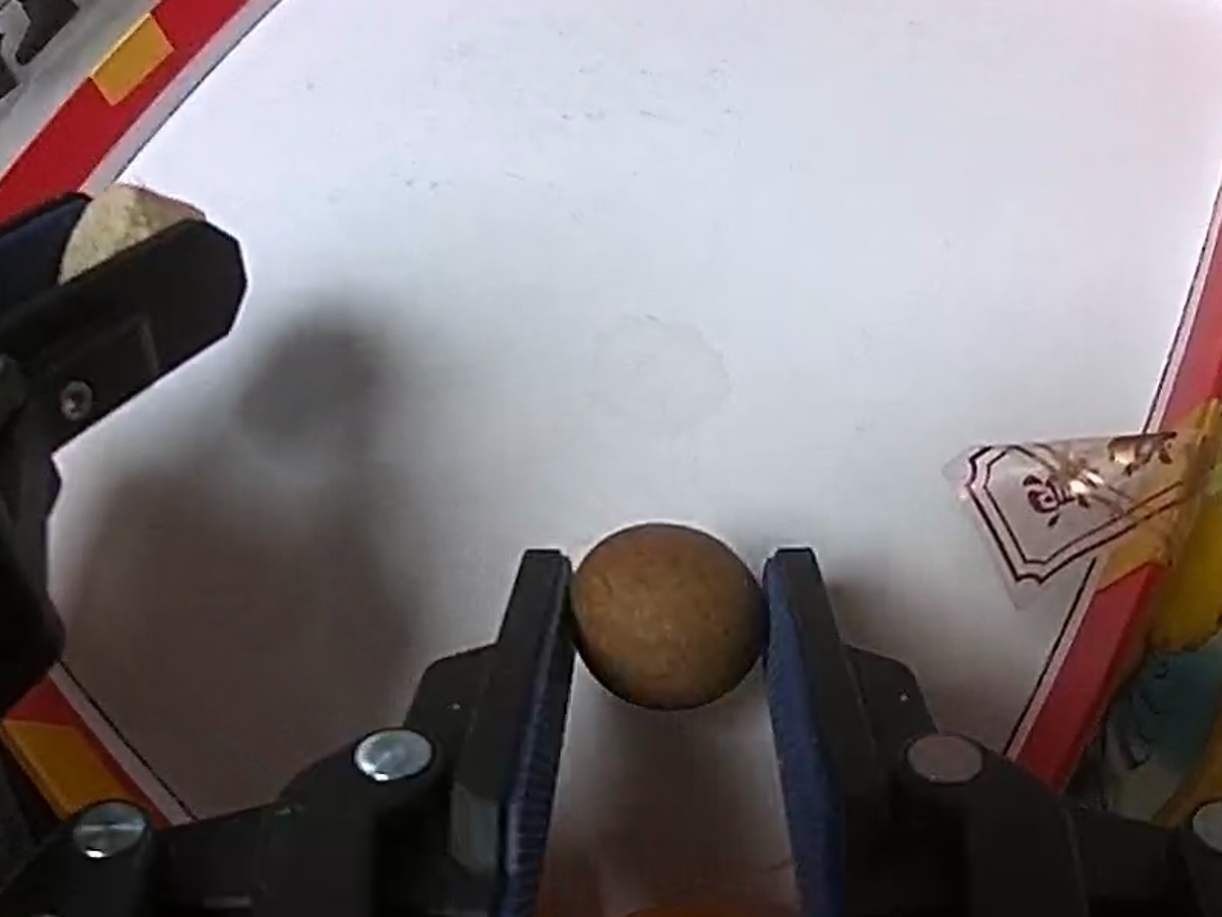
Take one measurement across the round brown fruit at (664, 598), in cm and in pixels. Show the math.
Real span ≈ 2.4 cm
Edge pixels: (650, 524), (687, 710)
Span in the image = √((687 − 650)² + (710 − 524)²) = 190 px
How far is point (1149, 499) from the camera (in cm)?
10.5
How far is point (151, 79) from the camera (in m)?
0.232
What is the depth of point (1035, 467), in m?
0.115
